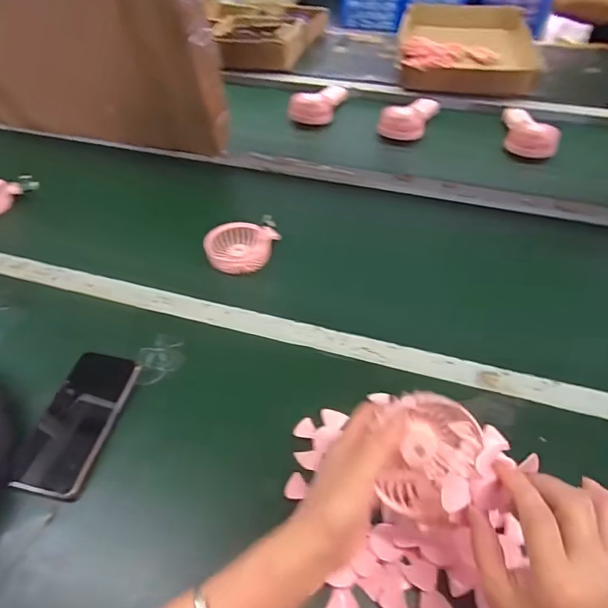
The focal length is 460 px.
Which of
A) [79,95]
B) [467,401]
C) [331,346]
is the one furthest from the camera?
[79,95]

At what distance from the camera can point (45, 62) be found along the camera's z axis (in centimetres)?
85.6

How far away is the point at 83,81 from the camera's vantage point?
85.3 cm

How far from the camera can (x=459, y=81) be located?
1.005 m

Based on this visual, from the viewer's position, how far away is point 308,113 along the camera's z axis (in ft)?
3.193

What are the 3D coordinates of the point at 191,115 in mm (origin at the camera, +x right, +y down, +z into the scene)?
(-193, -321, 805)

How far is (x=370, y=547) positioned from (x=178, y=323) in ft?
1.220

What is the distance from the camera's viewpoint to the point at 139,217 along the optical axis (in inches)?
41.62

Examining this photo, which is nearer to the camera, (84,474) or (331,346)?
(84,474)

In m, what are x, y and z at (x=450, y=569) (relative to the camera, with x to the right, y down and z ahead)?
(0.122, 0.222, 0.371)

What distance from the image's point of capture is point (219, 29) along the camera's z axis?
1156 millimetres

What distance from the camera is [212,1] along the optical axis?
1.343 meters

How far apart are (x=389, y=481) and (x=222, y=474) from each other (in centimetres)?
31.0

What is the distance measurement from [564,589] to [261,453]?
41.8 centimetres

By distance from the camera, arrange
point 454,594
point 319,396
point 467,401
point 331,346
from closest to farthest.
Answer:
point 454,594, point 467,401, point 331,346, point 319,396

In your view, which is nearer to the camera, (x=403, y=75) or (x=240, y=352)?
(x=240, y=352)

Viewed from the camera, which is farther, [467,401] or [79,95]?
[79,95]

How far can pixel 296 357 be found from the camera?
63.3 centimetres

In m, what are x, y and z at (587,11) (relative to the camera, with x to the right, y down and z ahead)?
(0.688, -0.707, 1.177)

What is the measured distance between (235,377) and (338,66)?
93.8 cm

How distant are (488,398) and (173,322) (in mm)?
403

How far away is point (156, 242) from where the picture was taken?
1083 millimetres

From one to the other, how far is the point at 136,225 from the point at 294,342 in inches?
25.83
